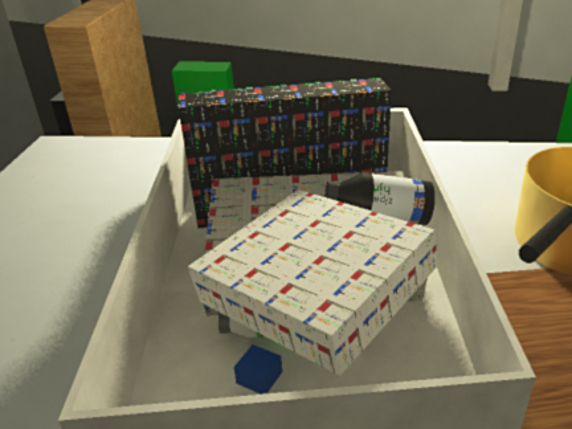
**How far is the block near (258,370) to the bottle near (387,196), in centimeters?**
Roughly 26.1 centimeters.

**depth from camera for the block near (258,370)
(in centimeters)**
Roughly 60.6 centimeters.

**quick q: the bottle near (387,196) under 150 centimeters from the cam?**
Yes.

**Need to know the nearer one: the surface at (477,235) or the surface at (415,229).**
The surface at (415,229).

**Depth-wise, how much farther is the surface at (158,241) than the surface at (290,231), in centimeters?**
Roughly 12.1 centimeters.

**Judging by depth only, is the surface at (220,389) nearer to the viewer than the surface at (521,417)?**
No.

